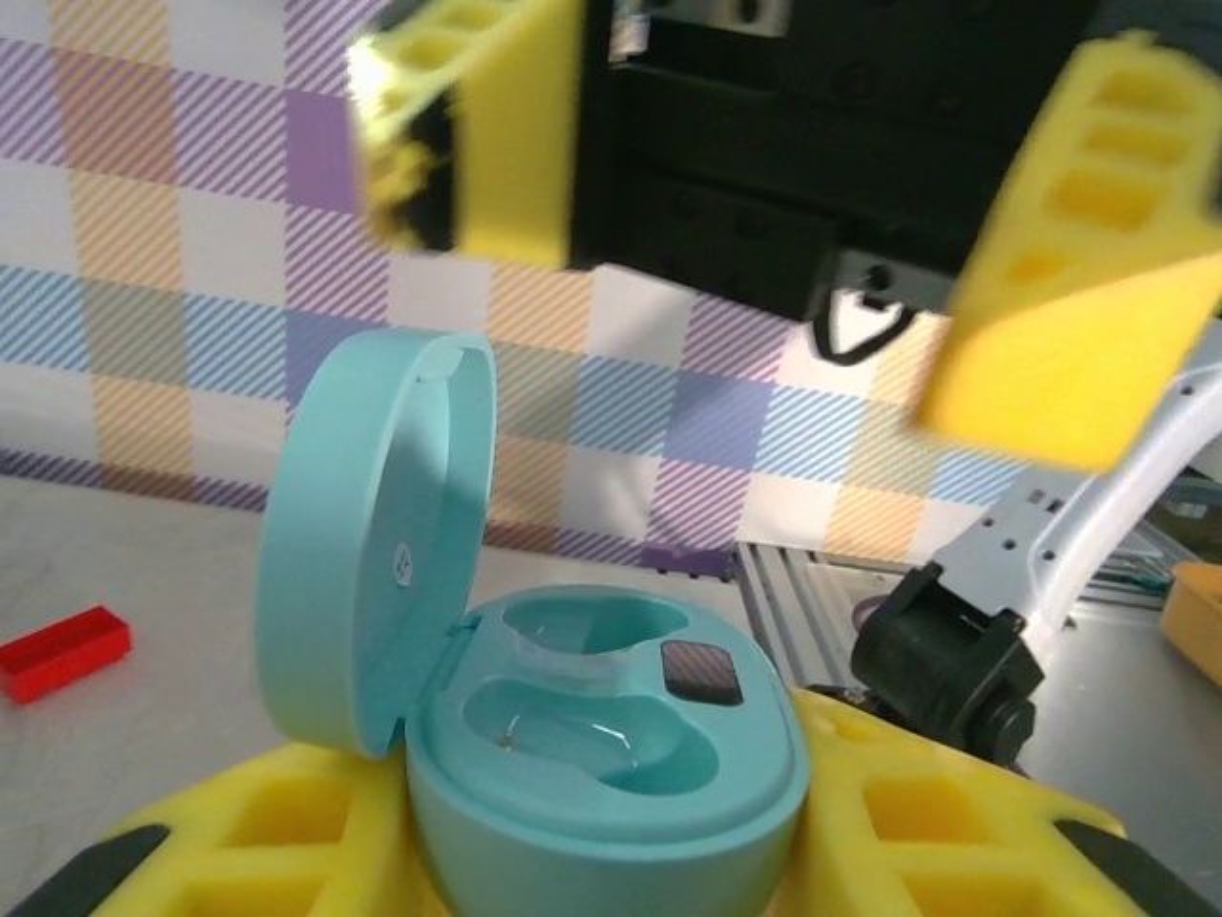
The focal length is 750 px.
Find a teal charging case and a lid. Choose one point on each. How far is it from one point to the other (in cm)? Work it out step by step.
Teal charging case: at (600, 744), depth ≈ 7.4 cm
Lid: at (333, 673), depth ≈ 5.8 cm
Gap in the image plane ≈ 2.4 cm
Depth gap = 7.4 - 5.8 = 1.6 cm
Distance = √(gap in the image plane² + depth gap²) = √(2.4² + 1.6²) = 2.9 cm
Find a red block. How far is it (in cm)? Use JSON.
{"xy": [44, 660], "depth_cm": 43.2}
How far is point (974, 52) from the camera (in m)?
0.124
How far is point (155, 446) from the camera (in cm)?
70.4
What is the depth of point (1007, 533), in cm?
38.6
